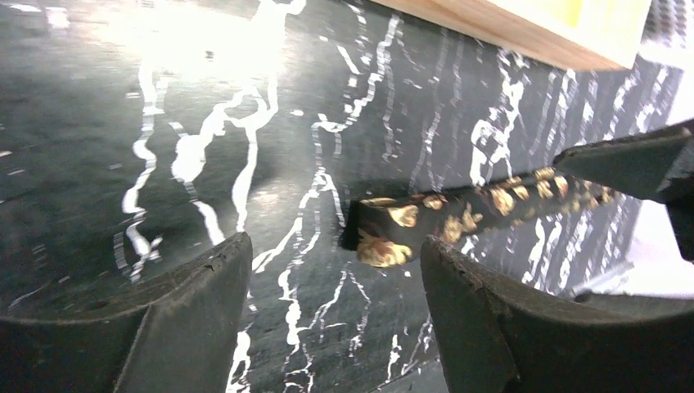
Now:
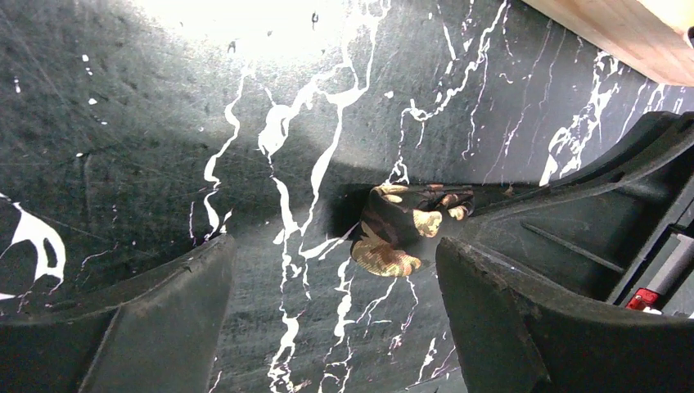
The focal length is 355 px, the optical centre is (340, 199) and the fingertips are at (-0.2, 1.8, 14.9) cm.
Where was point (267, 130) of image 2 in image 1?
[179, 160]
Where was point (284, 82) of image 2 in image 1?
[189, 114]
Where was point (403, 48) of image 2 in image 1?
[302, 70]
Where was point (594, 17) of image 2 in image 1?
[480, 23]
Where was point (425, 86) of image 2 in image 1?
[333, 100]
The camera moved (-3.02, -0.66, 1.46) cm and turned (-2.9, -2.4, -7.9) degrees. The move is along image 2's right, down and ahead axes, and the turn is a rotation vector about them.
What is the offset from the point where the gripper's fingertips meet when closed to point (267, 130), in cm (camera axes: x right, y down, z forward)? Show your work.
In image 1: (179, 160)
Lens distortion: small
Corrected for the turn = (179, 160) rotated by (2.9, 2.4, 7.9) degrees = (203, 122)
Parallax in x = 203 - 267 = -64 px
Pixels from centre = 203 - 340 = -137 px
Depth = (focal length * move right - pixels from centre * move ahead) / parallax = (355 * (-3.02) - (-137) * 1.46) / (-64) = (-1072.1 - (-200.02)) / (-64) = -872.08 / (-64) = 13.6 cm
Right of the camera = (x - centre x) * depth / focal length = (267 - 340) * 13.6 / 355 = -2.8 cm
Down from the camera = (y - centre y) * depth / focal length = (130 - 199) * 13.6 / 355 = -2.6 cm
From the fingertips = (right, down, depth) - fingertips = (-2.8, -2.6, 13.6) - (-0.2, 1.8, 14.9) = (-2.6, -4.4, -1.3) cm
Between the fingers? no
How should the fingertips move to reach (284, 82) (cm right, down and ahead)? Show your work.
In image 1: (189, 114)
Lens distortion: small
Corrected for the turn = (189, 114) rotated by (2.9, 2.4, 7.9) degrees = (218, 77)
Parallax in x = 218 - 284 = -66 px
Pixels from centre = 218 - 340 = -122 px
Depth = (focal length * move right - pixels from centre * move ahead) / parallax = (355 * (-3.02) - (-122) * 1.46) / (-66) = (-1072.1 - (-178.12)) / (-66) = -893.98 / (-66) = 13.5 cm
Right of the camera = (x - centre x) * depth / focal length = (284 - 340) * 13.5 / 355 = -2.1 cm
Down from the camera = (y - centre y) * depth / focal length = (82 - 199) * 13.5 / 355 = -4.4 cm
From the fingertips = (right, down, depth) - fingertips = (-2.1, -4.4, 13.5) - (-0.2, 1.8, 14.9) = (-1.9, -6.2, -1.4) cm
Between the fingers? no
